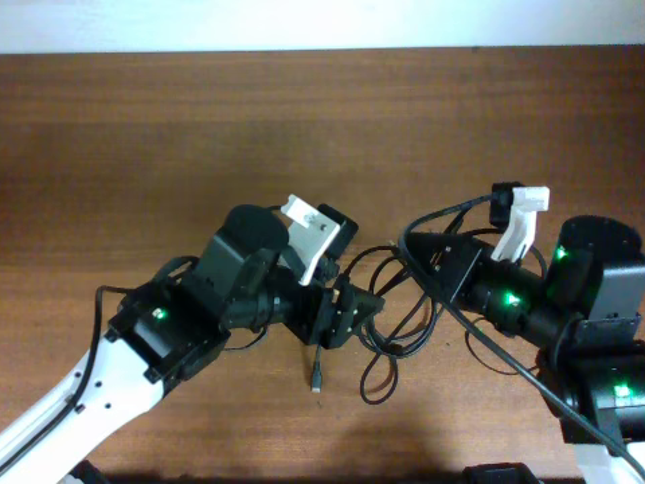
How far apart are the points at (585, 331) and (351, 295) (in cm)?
19.6
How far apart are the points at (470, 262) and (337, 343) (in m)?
0.15
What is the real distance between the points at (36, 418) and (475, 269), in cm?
39.0
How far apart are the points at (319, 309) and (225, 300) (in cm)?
11.2
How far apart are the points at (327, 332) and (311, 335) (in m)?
0.02
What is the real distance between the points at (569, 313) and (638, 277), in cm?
7.4
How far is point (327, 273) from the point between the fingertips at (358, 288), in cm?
4.1
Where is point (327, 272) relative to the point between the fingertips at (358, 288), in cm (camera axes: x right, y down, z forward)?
-3.1, -1.7, 2.2
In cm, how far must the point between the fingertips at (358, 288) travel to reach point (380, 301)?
4.3
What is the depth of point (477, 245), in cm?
54.8
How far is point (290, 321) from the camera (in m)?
0.61
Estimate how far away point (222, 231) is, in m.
0.49
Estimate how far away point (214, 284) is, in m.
0.51
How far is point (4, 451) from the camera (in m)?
0.43
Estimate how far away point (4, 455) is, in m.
0.43
